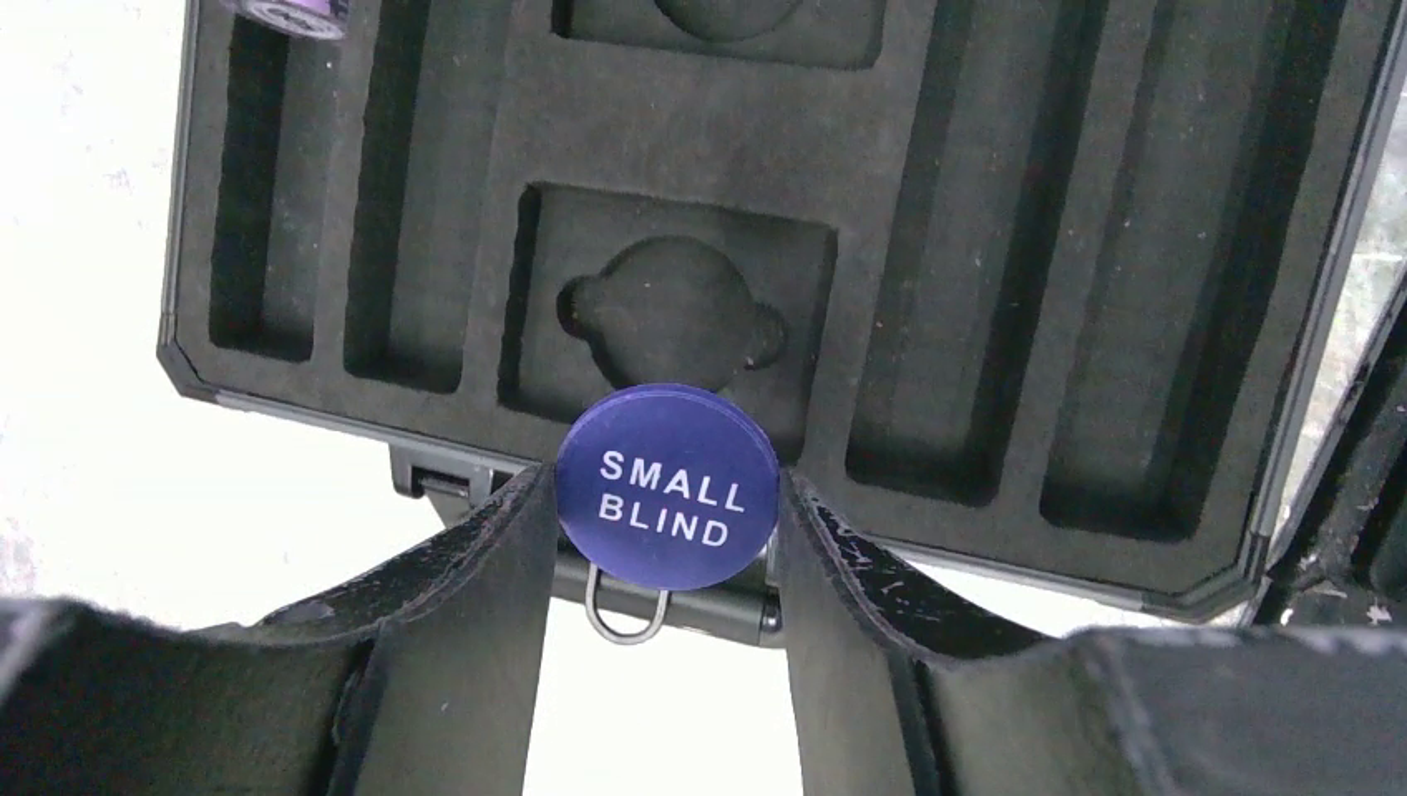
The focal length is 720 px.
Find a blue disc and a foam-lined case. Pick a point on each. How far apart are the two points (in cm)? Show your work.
Blue disc: at (666, 460), depth ≈ 14.5 cm
Foam-lined case: at (939, 223), depth ≈ 20.4 cm
Offset across the image ≈ 9.8 cm
Depth offset = 20.4 − 14.5 = 5.9 cm
Distance = √(offset across the image² + depth offset²) = √(9.8² + 5.9²) = 11.4 cm
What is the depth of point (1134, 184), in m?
0.197
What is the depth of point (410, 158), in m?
0.232
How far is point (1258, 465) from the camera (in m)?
0.180
